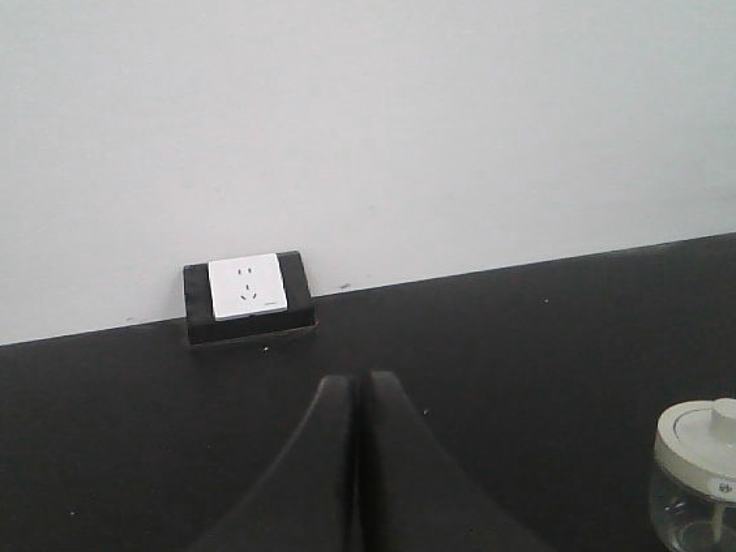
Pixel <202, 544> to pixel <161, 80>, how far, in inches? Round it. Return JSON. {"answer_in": 28}
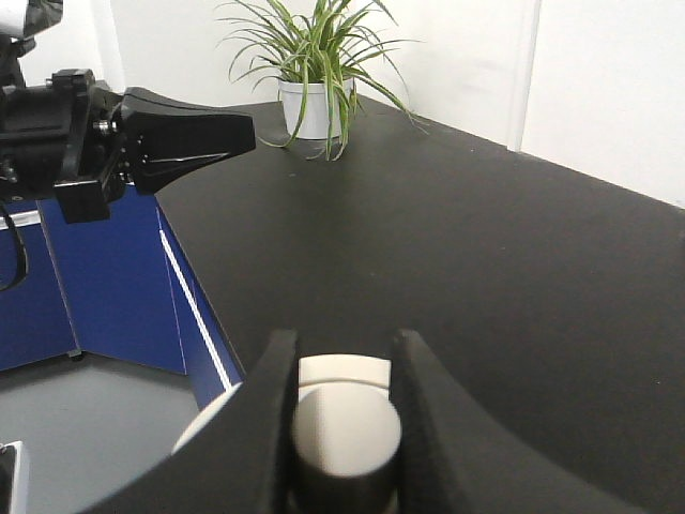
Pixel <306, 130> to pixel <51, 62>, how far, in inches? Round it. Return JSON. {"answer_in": 47}
